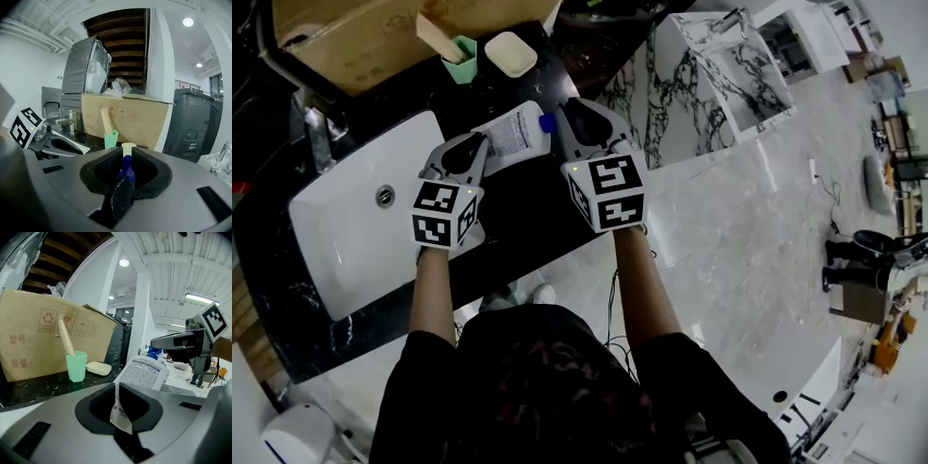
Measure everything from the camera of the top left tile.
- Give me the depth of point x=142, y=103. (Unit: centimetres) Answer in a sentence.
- The z-distance from the camera to point x=142, y=103 is 30 centimetres.
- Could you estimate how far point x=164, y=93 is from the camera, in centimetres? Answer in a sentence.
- Point x=164, y=93 sits 44 centimetres from the camera.
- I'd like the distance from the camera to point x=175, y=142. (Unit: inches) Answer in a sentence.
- Point x=175, y=142 sits 22 inches from the camera.
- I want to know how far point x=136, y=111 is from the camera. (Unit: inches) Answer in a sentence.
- The z-distance from the camera to point x=136, y=111 is 12 inches.
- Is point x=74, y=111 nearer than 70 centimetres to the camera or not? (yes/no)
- Yes
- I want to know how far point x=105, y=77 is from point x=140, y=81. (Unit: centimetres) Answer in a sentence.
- The real-world distance between point x=105, y=77 and point x=140, y=81 is approximately 142 centimetres.
